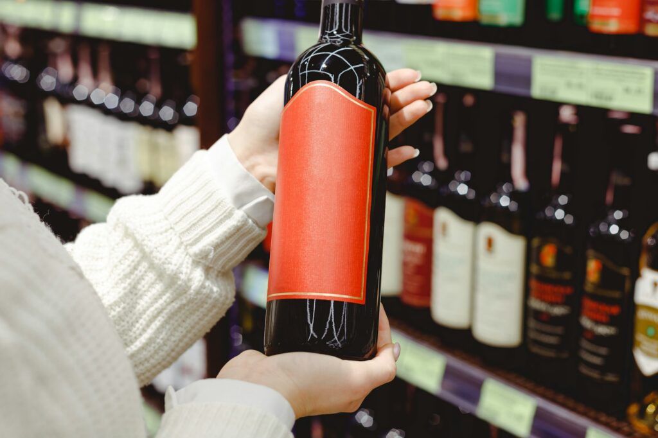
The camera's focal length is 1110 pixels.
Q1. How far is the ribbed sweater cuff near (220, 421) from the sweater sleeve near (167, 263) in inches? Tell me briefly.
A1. Roughly 9.6 inches in a straight line.

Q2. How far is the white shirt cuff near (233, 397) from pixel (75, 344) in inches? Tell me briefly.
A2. Roughly 4.8 inches in a straight line.

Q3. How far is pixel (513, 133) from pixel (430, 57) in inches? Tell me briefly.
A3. Roughly 4.9 inches in a straight line.

